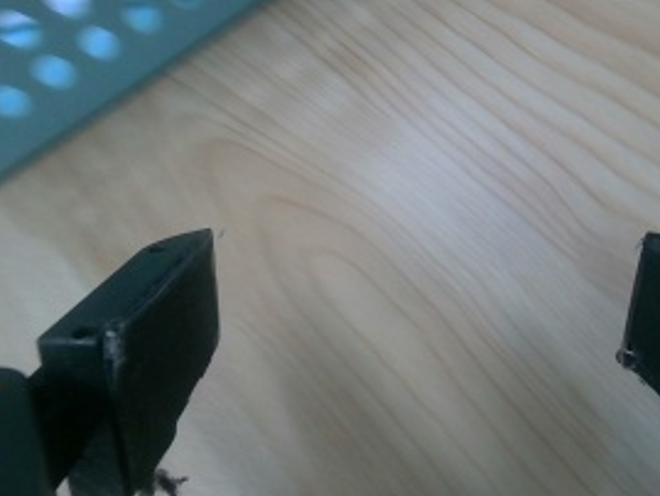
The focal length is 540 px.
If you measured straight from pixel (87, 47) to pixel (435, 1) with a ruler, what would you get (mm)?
109 millimetres.

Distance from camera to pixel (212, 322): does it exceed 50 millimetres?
Yes.

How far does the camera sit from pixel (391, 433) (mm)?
118 millimetres.

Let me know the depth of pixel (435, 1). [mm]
174 millimetres.

